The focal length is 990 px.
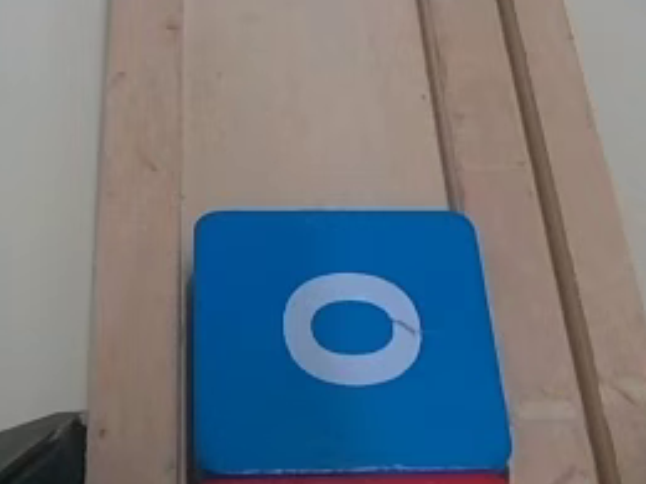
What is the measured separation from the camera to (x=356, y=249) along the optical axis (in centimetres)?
10.6

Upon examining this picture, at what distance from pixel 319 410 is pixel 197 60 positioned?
0.063m

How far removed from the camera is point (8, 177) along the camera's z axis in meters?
0.125

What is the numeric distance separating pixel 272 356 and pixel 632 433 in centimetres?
3.9

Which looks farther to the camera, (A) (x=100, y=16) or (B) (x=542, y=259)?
(A) (x=100, y=16)

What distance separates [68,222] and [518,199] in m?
0.056

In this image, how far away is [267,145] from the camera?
13.0 centimetres

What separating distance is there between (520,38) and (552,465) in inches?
2.53

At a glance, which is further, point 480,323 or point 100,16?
point 100,16

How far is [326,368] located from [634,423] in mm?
34

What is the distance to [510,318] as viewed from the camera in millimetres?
111

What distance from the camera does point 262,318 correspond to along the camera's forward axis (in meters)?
0.099

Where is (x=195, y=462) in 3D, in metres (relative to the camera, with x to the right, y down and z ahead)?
(-0.013, 0.023, 0.098)

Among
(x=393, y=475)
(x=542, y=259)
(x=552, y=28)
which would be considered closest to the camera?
(x=393, y=475)

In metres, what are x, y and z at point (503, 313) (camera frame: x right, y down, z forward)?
(0.020, 0.008, 0.111)

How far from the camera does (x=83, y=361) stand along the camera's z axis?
0.110 m

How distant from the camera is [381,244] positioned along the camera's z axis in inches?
4.18

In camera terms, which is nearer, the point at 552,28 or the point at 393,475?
the point at 393,475

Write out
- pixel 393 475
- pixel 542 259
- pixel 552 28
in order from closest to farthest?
1. pixel 393 475
2. pixel 542 259
3. pixel 552 28

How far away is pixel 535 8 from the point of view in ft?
0.469

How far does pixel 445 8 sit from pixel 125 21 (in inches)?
1.77

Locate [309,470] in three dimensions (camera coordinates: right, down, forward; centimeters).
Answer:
(-0.1, 2.1, 9.0)

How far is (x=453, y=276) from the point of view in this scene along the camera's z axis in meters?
0.104
